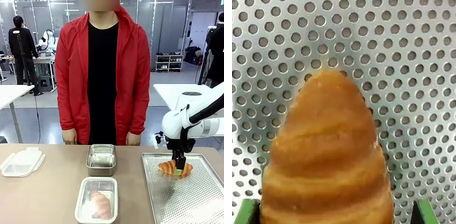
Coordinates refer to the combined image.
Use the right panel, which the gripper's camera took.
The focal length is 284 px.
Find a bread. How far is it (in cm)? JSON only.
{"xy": [328, 169], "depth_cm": 11.6}
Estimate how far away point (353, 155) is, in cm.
11.7
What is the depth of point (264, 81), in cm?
13.9
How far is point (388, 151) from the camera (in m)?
0.16
